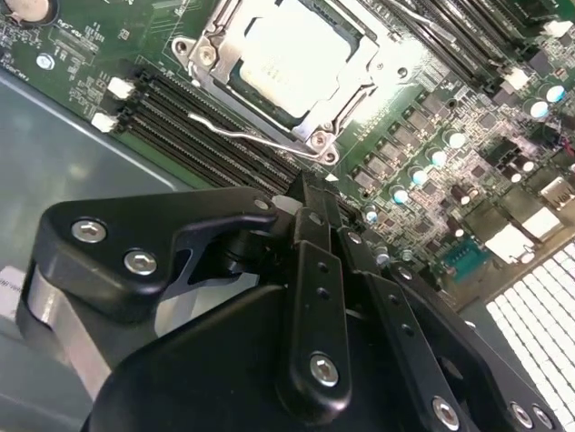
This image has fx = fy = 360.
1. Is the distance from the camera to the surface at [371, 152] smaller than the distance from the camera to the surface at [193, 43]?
no
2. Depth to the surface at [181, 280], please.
9.3cm
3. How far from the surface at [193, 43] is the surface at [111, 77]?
4.7cm
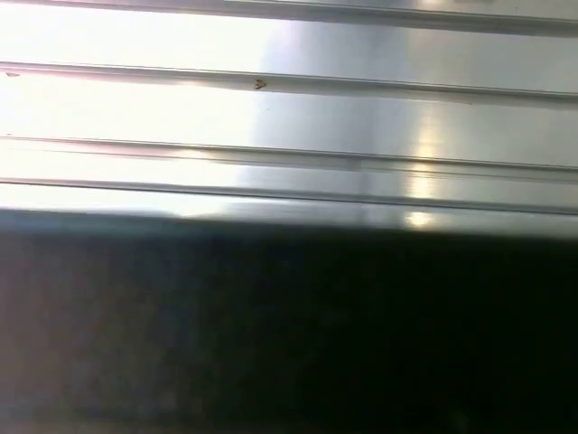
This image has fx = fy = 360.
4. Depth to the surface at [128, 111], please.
19.4cm
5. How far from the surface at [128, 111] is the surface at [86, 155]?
3.3cm
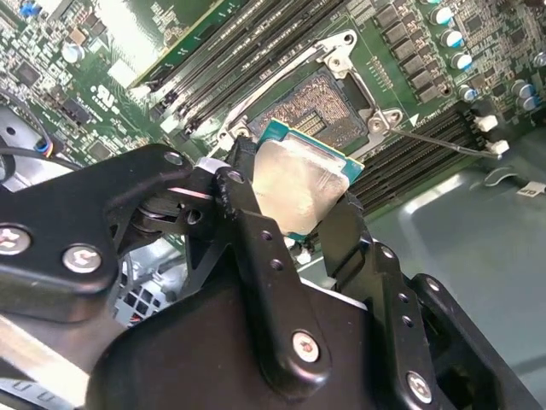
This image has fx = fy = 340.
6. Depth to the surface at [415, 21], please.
18.2cm
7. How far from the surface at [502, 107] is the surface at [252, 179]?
17.9cm
